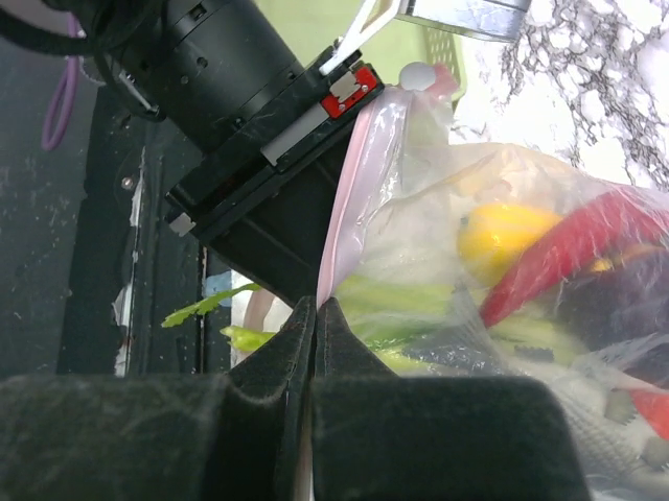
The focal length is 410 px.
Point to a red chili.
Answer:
(596,234)

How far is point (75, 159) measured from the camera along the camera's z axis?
0.429 m

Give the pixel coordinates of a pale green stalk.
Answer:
(417, 297)

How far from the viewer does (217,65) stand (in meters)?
0.148

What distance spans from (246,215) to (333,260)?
4.5cm

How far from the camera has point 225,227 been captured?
0.564 feet

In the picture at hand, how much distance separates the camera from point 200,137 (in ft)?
0.532

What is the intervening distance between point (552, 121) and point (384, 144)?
1.094 feet

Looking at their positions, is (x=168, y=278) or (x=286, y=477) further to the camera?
(x=168, y=278)

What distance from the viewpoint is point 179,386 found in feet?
0.111

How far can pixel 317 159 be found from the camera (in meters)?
0.164

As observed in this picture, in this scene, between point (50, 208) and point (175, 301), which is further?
point (50, 208)

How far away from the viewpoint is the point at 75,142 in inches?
17.19

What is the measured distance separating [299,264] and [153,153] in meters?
0.308

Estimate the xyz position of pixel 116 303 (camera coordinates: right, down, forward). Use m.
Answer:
(-0.200, 0.046, 0.369)

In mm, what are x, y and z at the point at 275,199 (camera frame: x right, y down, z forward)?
(-26, -22, 174)

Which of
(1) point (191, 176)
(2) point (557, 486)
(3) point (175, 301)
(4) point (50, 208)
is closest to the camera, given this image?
(2) point (557, 486)

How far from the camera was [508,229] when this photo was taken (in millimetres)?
272

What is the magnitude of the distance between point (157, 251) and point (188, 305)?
0.066m
